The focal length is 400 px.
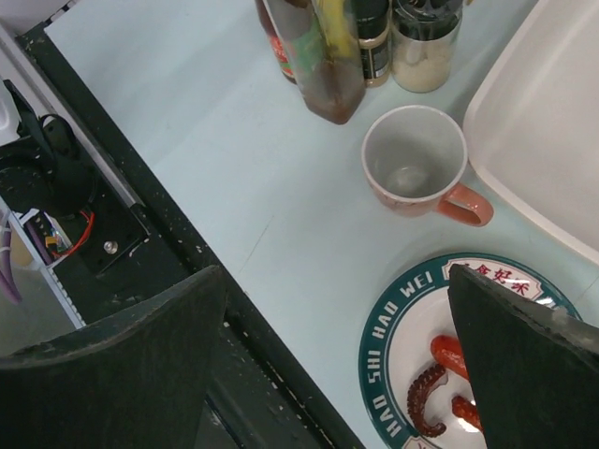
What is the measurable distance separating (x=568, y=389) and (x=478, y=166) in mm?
276

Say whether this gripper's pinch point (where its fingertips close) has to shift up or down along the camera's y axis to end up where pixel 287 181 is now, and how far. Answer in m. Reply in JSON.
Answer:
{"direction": "up", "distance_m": 0.064}

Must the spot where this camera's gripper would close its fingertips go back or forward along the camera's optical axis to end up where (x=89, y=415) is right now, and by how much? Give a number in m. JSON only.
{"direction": "back", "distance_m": 0.077}

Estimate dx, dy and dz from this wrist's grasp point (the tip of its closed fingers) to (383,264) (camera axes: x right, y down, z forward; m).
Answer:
(0.069, 0.021, 0.242)

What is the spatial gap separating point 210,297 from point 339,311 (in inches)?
10.73

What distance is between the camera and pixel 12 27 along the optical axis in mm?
598

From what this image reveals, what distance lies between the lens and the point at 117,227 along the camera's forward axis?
0.453m

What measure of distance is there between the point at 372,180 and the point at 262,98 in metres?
0.216

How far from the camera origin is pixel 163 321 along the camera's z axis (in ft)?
0.326

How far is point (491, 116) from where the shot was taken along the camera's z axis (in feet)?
1.223

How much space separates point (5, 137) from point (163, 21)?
27.1cm

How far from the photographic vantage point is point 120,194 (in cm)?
47.2

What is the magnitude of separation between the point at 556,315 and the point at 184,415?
0.327 ft

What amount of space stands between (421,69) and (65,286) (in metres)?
0.438

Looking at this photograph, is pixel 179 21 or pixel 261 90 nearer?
pixel 261 90

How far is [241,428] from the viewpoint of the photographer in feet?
1.254

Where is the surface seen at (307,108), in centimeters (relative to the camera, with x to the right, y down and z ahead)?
(1.0, -12.8, 44.8)

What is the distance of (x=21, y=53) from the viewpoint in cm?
56.1

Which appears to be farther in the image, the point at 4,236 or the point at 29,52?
the point at 29,52

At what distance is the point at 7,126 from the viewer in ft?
1.094

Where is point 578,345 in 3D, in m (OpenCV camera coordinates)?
(0.052, 0.022, 0.069)

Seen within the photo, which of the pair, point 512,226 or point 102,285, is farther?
point 102,285

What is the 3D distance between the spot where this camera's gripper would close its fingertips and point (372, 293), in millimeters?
249

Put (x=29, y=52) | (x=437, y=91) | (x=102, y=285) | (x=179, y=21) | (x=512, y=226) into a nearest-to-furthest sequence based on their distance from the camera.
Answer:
(x=512, y=226)
(x=437, y=91)
(x=102, y=285)
(x=179, y=21)
(x=29, y=52)

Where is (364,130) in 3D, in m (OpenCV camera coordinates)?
(0.070, -0.101, 0.428)

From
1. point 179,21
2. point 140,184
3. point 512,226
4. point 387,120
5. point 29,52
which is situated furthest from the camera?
point 29,52

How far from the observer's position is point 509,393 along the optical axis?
0.093m
